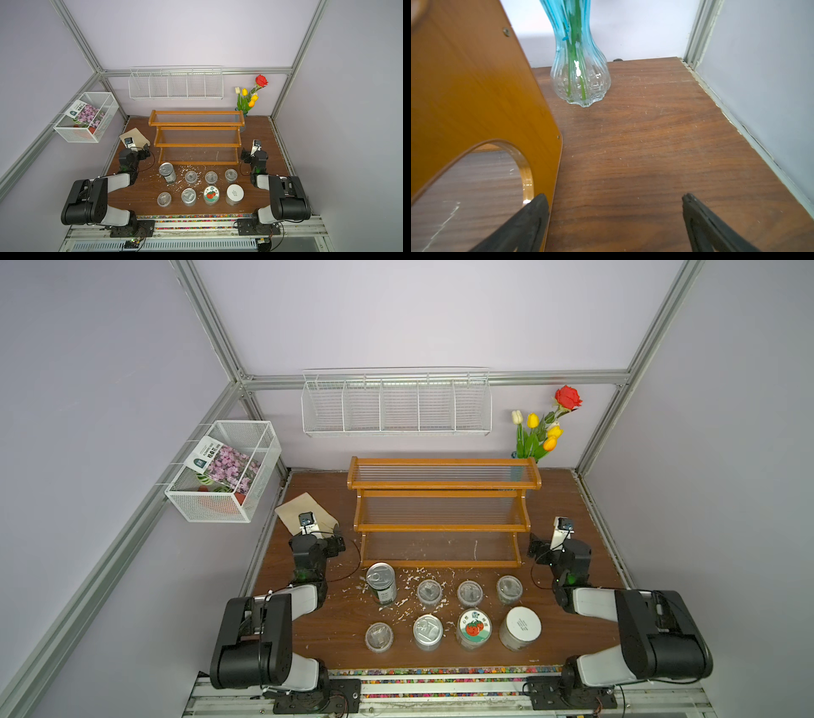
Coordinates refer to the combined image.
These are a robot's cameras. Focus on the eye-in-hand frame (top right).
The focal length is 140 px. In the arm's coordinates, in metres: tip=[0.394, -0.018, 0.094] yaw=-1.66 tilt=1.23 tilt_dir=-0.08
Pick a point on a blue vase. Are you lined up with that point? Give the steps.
Blue vase: at (581, 71)
Spot straight below the gripper: (616, 229)
Error right in the image ~ -0.057 m
Error up in the image ~ 0.196 m
Image right, in the arm's axes = (cos(yaw), sin(yaw)) = (cos(-1.66), sin(-1.66)) = (-0.089, -0.996)
Image up, in the arm's axes = (-sin(yaw), cos(yaw)) = (0.996, -0.089)
Move = error right * image right + error up * image up = -0.057 * (-0.089, -0.996) + 0.196 * (0.996, -0.089) = (0.200, 0.039) m
Goal = tip + move = (0.394, -0.018) + (0.200, 0.039) = (0.594, 0.021) m
Distance to move = sqrt(0.200**2 + 0.039**2) = 0.204 m
Lined up (within 0.02 m)? 0.204 >= 0.02, so no
